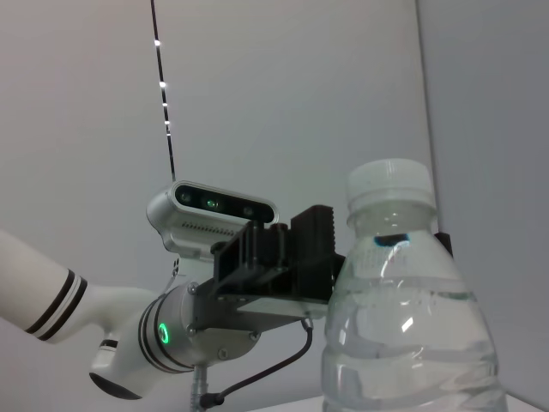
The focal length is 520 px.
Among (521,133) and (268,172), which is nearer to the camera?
(521,133)

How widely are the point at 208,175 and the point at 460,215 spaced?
1.234 feet

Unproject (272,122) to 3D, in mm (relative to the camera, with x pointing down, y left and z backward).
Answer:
(-126, 12, -772)

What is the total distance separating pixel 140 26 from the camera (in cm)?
72.9

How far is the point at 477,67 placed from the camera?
0.689 meters

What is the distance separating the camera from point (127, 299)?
15.68 inches

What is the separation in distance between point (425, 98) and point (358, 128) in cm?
12.1

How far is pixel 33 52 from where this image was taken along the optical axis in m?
0.692

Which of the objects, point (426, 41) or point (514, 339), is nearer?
point (514, 339)

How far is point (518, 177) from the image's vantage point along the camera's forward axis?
63.8cm

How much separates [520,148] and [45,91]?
60.8cm

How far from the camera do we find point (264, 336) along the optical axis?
769 millimetres

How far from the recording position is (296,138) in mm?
780

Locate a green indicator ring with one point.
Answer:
(162,332)

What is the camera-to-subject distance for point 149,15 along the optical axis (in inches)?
28.89

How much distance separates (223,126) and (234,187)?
9.0cm

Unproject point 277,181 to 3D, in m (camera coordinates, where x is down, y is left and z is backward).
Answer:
(-0.038, 0.004, -0.772)
